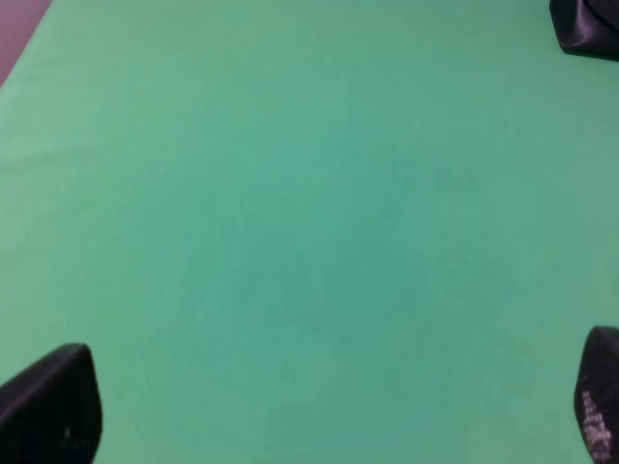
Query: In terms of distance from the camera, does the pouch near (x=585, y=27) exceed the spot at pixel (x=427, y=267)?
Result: Yes
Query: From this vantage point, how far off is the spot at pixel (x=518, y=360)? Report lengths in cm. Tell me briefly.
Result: Somewhere near 38.0 cm.
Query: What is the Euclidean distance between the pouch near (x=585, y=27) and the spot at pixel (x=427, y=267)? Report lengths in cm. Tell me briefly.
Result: I get 28.3 cm.
